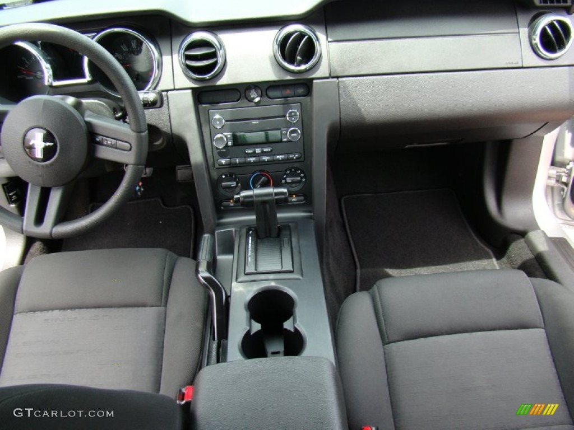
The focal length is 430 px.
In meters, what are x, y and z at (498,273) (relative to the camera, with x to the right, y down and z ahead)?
(0.61, 0.17, 1.24)

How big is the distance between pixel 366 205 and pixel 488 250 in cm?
59

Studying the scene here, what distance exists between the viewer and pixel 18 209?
5.61 ft

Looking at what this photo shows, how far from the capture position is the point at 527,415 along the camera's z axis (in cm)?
101

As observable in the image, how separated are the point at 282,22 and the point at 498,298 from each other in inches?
39.5

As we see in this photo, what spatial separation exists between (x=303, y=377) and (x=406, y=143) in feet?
3.57

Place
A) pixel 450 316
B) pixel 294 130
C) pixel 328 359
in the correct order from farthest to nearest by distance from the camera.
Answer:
pixel 294 130 → pixel 450 316 → pixel 328 359

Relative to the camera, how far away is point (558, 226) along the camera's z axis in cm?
179

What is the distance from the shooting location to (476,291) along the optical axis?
1.19m

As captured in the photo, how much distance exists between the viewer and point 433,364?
1080 mm

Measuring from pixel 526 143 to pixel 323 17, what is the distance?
1022 millimetres

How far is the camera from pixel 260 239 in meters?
1.33

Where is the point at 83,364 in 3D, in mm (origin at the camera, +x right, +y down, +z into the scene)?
(-519, 383, 1092)

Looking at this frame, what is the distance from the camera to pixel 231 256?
136 centimetres

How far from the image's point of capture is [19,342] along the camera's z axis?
113cm

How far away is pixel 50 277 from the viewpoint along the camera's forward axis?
4.04 feet

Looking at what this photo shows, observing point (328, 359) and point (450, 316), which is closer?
point (328, 359)

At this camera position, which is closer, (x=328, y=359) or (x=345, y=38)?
(x=328, y=359)

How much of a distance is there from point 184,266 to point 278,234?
302mm

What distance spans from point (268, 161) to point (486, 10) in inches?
32.9

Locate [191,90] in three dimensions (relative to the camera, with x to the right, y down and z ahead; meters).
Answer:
(-0.29, -0.38, 1.30)

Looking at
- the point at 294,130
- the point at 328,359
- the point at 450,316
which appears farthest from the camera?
the point at 294,130

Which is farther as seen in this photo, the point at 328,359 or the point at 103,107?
the point at 103,107
